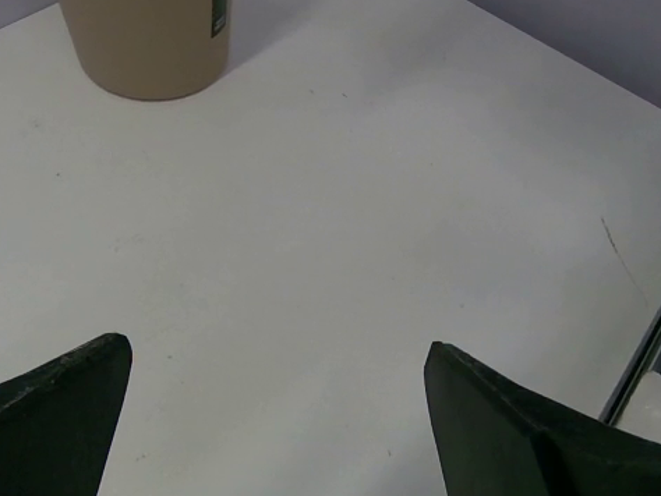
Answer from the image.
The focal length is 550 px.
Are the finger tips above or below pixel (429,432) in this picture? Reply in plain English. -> The finger tips appear above pixel (429,432) in the picture.
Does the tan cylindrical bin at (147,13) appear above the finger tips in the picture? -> Yes.
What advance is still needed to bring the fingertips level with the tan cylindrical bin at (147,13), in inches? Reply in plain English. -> For the fingertips to be even with the tan cylindrical bin, the arm must advance 15.3in.
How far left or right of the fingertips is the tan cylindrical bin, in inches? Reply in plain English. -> Taken left-right from the claw, the tan cylindrical bin is located 4.9in to the left.
